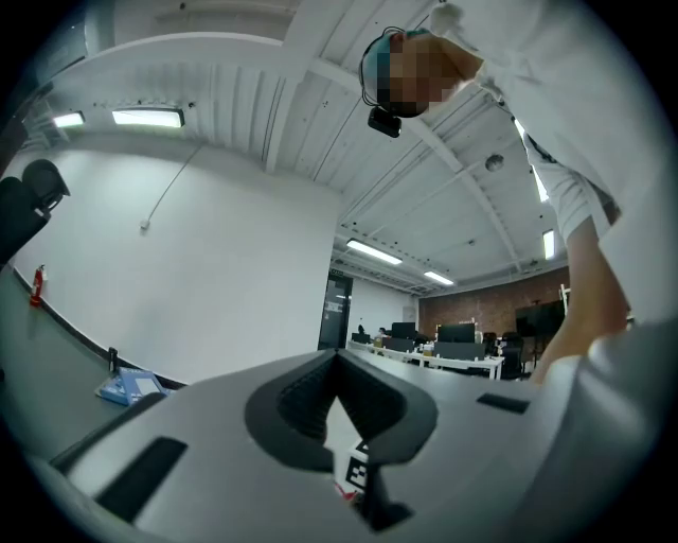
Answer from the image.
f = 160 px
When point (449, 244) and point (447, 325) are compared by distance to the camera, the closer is point (447, 325).
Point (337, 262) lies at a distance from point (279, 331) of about 9.1 feet.
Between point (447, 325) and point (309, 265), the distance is 7.4 feet.
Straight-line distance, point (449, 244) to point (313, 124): 9.9 feet.
